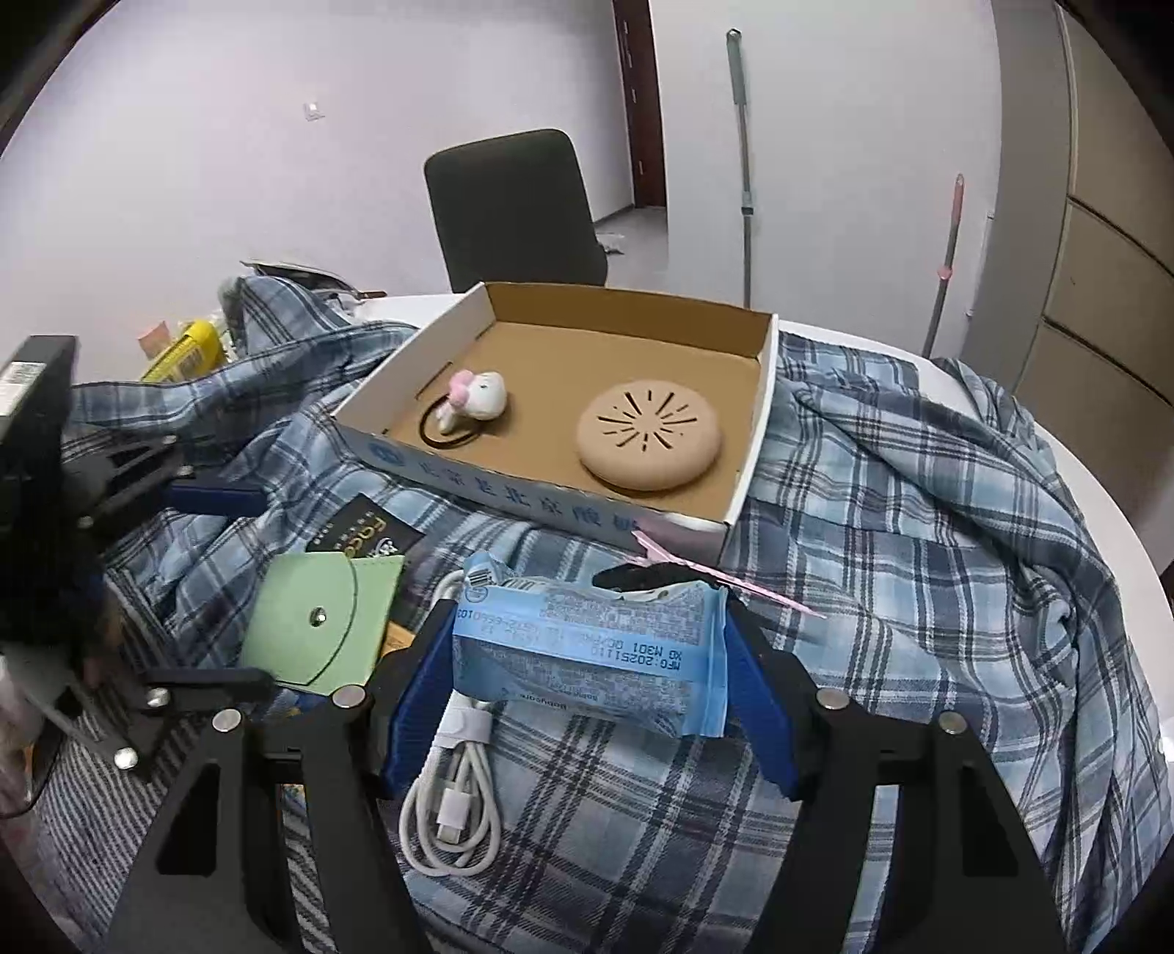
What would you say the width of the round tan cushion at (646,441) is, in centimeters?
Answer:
8.0
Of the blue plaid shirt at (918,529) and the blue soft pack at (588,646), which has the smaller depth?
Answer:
blue soft pack
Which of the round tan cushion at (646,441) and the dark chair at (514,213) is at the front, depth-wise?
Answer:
round tan cushion
